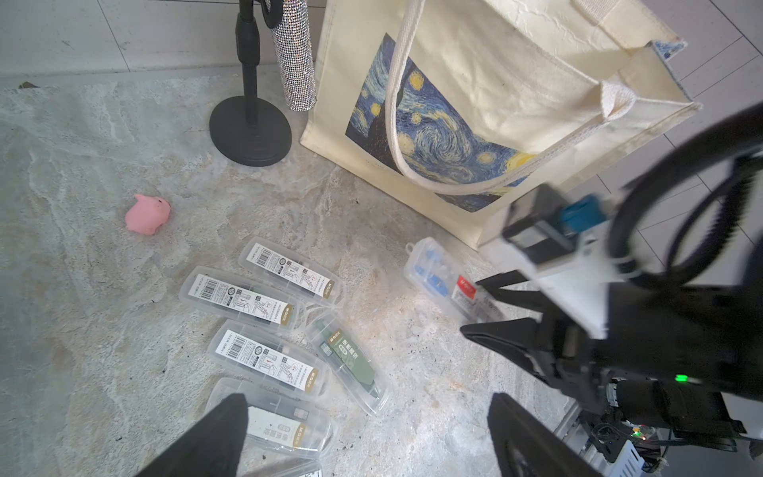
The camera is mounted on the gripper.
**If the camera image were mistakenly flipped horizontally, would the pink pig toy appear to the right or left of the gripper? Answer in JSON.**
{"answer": "right"}

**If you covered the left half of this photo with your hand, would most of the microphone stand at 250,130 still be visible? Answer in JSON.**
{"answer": "no"}

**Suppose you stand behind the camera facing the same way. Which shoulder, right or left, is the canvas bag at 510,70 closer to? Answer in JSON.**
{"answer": "right"}

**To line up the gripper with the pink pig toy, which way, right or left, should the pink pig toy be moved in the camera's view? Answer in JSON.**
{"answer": "right"}

